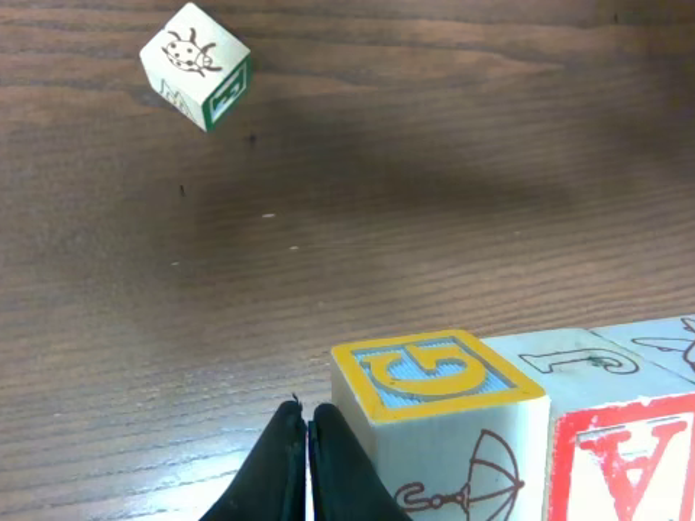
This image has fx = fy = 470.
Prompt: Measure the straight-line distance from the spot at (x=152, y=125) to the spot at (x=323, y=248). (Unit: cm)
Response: 9.1 cm.

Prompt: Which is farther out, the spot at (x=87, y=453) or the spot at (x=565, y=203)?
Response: The spot at (x=565, y=203).

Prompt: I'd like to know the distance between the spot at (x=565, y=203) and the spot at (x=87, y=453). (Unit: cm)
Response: 24.1 cm.

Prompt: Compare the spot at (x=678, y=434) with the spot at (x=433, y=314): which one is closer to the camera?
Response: The spot at (x=678, y=434).

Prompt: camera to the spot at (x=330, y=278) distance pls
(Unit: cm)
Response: 20.6 cm.

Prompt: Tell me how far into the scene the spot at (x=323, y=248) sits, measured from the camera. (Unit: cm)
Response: 20.7 cm.

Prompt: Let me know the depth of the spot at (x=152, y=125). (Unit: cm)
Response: 19.6 cm.

